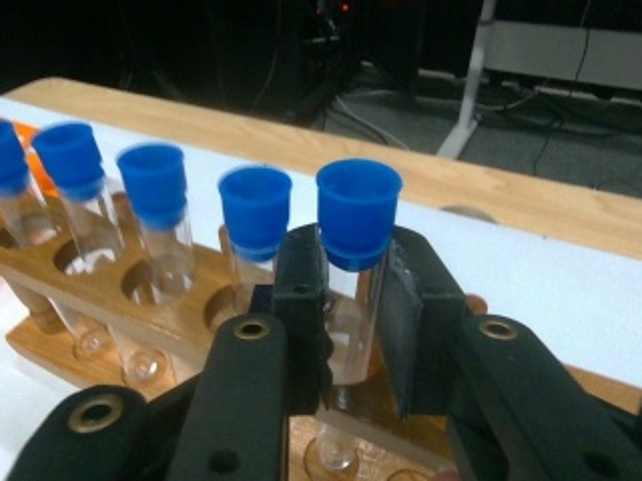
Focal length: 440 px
Point to any end tube. Answer in JSON.
Answer: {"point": [354, 291]}
Does the point at (37, 57) appear closer to the camera than the point at (452, 215) in this picture? Answer in JSON.
Answer: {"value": false}
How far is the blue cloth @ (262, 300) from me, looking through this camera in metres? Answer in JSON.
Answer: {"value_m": null}
Along the camera's viewing axis, how much farther is the point at (512, 41) than the wooden rack @ (81, 271) in metres? Answer in JSON.
Answer: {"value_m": 1.265}
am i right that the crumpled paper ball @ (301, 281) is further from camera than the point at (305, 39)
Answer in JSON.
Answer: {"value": null}
Compute the depth of the point at (354, 283) in camera coordinates. Measure in metres. Answer in JSON.
Answer: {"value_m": 0.078}
